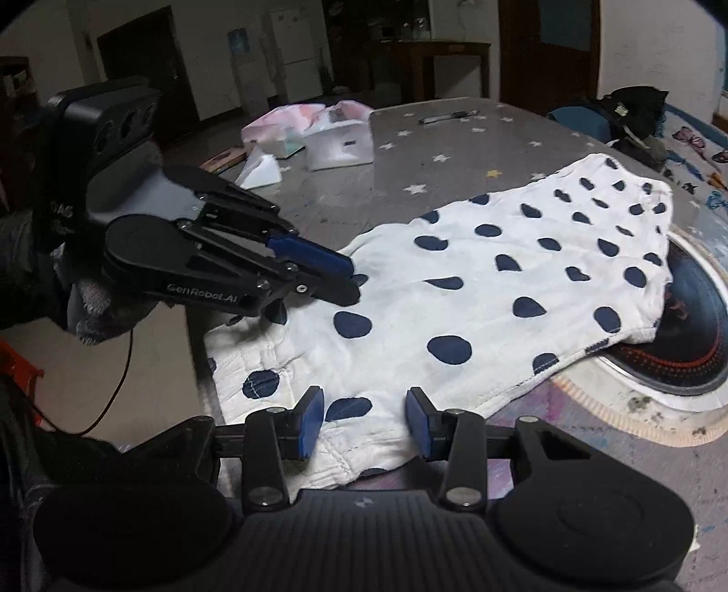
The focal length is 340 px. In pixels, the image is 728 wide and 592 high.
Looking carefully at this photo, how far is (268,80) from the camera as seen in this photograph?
359.0cm

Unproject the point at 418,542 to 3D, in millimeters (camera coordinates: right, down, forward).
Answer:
(9, 35, 44)

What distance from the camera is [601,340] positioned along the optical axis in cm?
17.1

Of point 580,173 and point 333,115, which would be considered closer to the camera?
point 580,173

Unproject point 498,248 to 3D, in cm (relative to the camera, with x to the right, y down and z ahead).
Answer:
(10.1, -4.9, 23.6)

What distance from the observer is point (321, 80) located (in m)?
3.779

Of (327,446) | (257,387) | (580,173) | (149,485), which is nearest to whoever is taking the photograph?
(149,485)

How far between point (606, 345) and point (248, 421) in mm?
203

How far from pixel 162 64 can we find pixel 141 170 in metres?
4.795

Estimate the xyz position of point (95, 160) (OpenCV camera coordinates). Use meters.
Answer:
(-0.123, -0.071, 0.107)

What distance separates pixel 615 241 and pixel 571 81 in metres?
2.400

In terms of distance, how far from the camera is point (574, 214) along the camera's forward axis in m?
0.273

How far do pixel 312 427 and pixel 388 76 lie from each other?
456.3cm

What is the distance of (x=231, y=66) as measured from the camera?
333.0cm

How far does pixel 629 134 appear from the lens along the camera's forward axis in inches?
38.49

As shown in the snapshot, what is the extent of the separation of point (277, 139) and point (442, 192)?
0.266 metres

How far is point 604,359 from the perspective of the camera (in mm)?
172

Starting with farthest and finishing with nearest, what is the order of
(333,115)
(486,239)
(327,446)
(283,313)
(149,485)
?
(333,115) → (486,239) → (283,313) → (327,446) → (149,485)

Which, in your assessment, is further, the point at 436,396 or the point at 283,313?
the point at 283,313

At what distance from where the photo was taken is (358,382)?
0.155 metres

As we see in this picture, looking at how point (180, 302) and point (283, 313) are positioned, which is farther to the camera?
point (283, 313)

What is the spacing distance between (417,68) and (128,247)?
2.406 metres

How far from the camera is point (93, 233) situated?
121 millimetres
